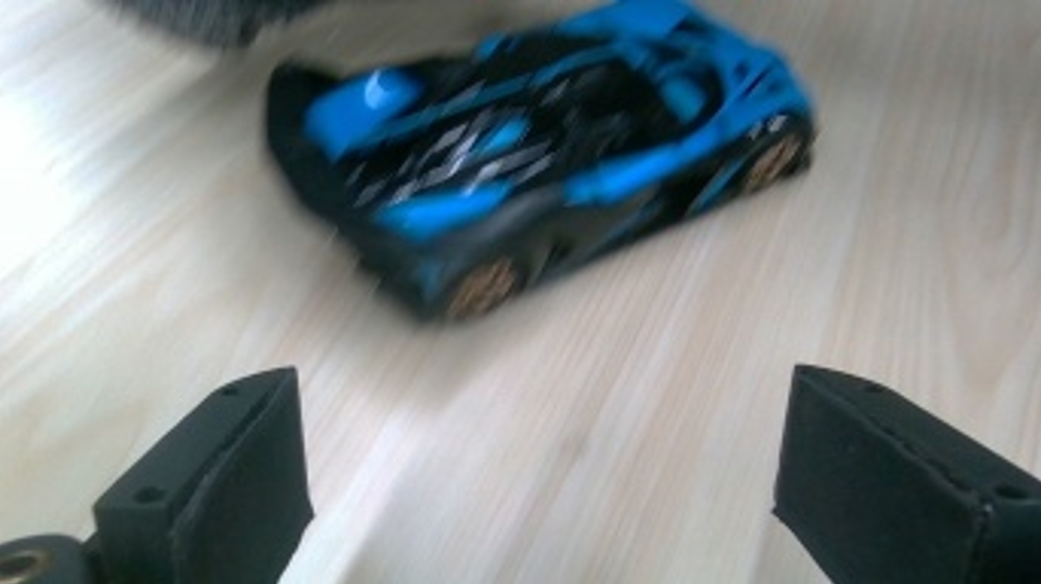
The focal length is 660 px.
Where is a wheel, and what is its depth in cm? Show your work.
Pixel: (494, 281)
Endpoints: (445, 314), (516, 266)
Size in the image = √((516 - 445)² + (314 - 266)²) = 86 px
Real size ≈ 2.0 cm
Depth = focal length × real size / size in the image = 660 × 2.0 / 86 = 15.3 cm
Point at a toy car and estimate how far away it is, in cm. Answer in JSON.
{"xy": [494, 162], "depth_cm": 15.0}
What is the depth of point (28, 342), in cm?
15.3
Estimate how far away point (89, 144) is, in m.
0.19
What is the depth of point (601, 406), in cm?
15.2
